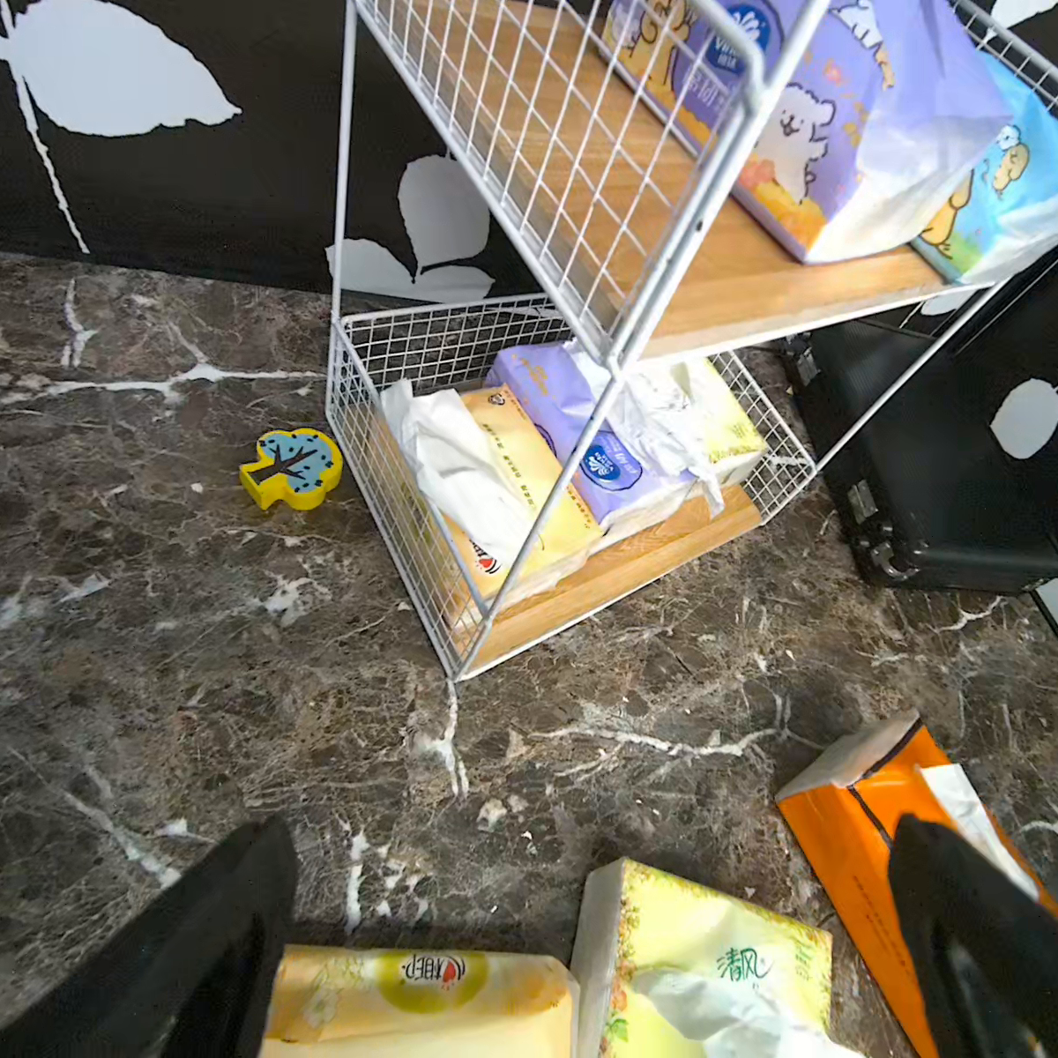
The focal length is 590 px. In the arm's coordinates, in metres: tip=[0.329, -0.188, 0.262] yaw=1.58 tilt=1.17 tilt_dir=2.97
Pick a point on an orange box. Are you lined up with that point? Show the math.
Orange box: pixel (845, 802)
Spot straight below the gripper: (401, 950)
Error right in the picture: about 0.226 m
Error up in the picture: about 0.068 m
Picture right, in the arm's axes = (cos(yaw), sin(yaw)) = (cos(1.58), sin(1.58)) = (-0.009, 1.000)
Picture up, in the arm's axes = (-sin(yaw), cos(yaw)) = (-1.000, -0.009)
Move = error right * picture right + error up * picture up = 0.226 * (-0.009, 1.000) + 0.068 * (-1.000, -0.009) = (-0.070, 0.225) m
New position = tip + move = (0.329, -0.188) + (-0.070, 0.225) = (0.259, 0.037) m
Distance to move = sqrt((-0.070)^2 + 0.225^2) = 0.236 m
Lined up (within 0.02 m)? 0.236 >= 0.02, so no
